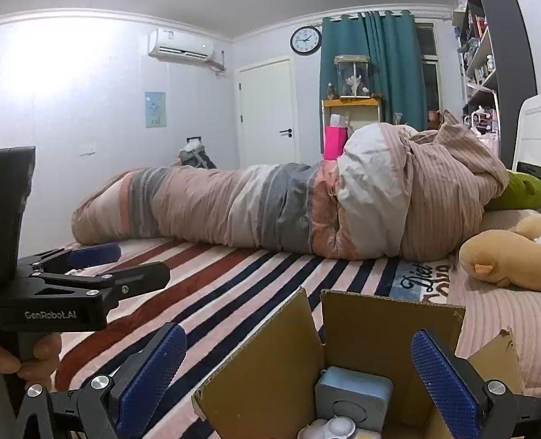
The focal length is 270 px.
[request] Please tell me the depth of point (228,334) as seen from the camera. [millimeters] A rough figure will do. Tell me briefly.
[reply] The camera is 437 millimetres from point (228,334).
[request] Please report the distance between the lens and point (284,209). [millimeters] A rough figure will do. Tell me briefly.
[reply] About 717 millimetres from the camera.
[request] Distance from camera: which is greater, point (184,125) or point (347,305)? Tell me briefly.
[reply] Point (184,125), it's more distant.
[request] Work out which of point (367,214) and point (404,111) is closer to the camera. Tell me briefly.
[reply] It's point (367,214).
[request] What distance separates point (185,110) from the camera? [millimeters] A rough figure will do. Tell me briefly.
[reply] Estimated at 2879 millimetres.
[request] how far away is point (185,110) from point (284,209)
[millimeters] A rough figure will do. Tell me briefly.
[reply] ~2714 millimetres
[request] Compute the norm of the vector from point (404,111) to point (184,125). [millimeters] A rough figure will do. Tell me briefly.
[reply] Just about 2415 millimetres.
